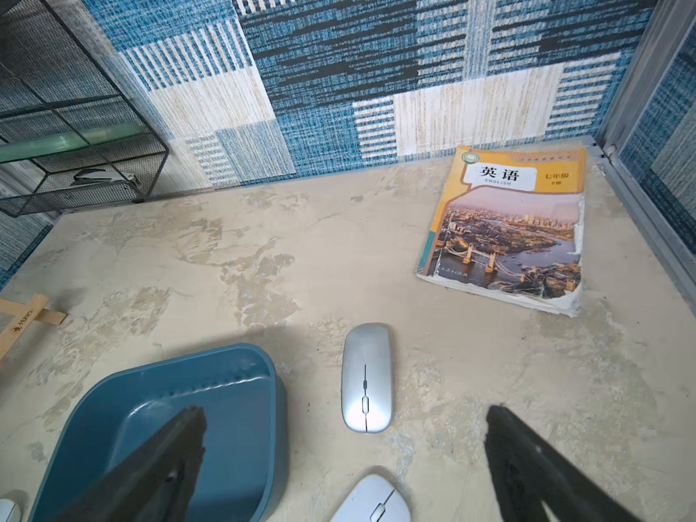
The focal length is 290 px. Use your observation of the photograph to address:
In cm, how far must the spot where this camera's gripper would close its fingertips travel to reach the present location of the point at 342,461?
25.8

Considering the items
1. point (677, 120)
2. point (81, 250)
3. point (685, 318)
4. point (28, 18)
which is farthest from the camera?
point (81, 250)

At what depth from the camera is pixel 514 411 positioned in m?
0.301

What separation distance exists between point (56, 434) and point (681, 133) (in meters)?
0.919

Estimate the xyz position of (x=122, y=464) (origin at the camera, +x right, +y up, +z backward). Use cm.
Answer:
(-5.4, -4.5, -6.9)

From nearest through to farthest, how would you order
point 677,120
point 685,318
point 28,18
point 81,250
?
point 685,318
point 677,120
point 28,18
point 81,250

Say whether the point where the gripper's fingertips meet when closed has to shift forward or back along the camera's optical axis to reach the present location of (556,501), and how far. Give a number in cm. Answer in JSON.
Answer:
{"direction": "back", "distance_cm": 3.0}

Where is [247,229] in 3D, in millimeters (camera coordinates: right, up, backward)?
(-188, 55, -544)

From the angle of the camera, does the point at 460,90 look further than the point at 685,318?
Yes

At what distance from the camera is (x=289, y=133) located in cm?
55.3

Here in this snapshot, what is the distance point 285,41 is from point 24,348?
0.641 meters

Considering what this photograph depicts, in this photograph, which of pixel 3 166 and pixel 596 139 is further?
pixel 3 166

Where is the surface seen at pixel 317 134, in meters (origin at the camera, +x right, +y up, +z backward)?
(-0.058, 0.222, -0.549)

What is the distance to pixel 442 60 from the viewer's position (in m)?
0.451

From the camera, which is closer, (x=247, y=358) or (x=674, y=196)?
(x=247, y=358)

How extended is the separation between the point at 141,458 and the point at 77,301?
63.9cm

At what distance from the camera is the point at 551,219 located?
0.400 metres

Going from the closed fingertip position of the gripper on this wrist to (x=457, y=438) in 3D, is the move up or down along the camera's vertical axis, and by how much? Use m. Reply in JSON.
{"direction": "down", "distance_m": 0.117}

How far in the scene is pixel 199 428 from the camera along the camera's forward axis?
0.307 feet

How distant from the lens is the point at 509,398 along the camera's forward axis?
0.308 meters

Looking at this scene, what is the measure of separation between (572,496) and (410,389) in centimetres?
28.6

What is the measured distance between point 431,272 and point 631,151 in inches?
15.91

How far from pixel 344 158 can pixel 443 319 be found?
359mm

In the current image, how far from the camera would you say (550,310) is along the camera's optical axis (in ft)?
1.119

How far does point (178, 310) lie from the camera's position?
46.9 cm

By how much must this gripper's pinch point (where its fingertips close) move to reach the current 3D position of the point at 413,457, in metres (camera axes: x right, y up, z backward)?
(0.065, -0.134, -0.201)

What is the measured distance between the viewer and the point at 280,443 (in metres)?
0.293
